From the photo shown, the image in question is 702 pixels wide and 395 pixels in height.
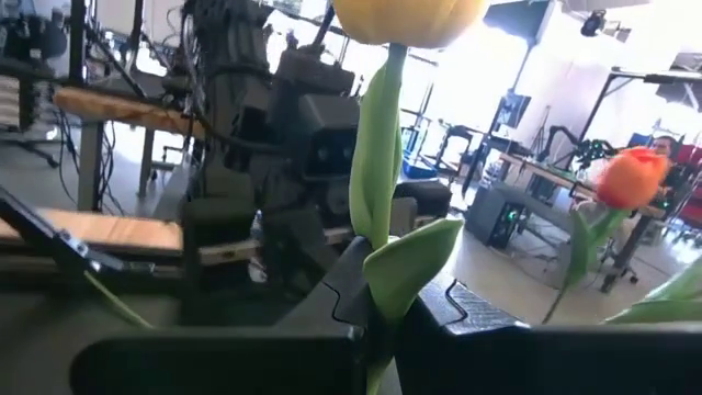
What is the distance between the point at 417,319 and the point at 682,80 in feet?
14.807

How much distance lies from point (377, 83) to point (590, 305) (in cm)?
335.8

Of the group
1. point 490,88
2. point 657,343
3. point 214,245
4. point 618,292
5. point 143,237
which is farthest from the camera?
point 490,88

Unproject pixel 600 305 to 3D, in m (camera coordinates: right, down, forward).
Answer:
(1.982, 0.880, 2.784)

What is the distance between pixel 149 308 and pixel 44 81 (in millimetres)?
1314

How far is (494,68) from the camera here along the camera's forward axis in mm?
4133

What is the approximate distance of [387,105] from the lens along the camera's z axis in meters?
0.091

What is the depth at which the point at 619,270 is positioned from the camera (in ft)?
9.826

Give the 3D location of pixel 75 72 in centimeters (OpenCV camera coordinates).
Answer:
(-102.6, -45.3, 132.3)

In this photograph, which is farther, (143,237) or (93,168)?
(93,168)

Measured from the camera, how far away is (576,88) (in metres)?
3.681

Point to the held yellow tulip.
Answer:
(408, 13)

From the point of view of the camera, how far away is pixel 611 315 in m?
2.660

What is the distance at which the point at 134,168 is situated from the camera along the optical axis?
260.2cm

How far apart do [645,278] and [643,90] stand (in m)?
1.858

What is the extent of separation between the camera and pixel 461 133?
418.9 centimetres

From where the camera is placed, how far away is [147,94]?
4.492 ft

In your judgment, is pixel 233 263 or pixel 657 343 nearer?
pixel 657 343
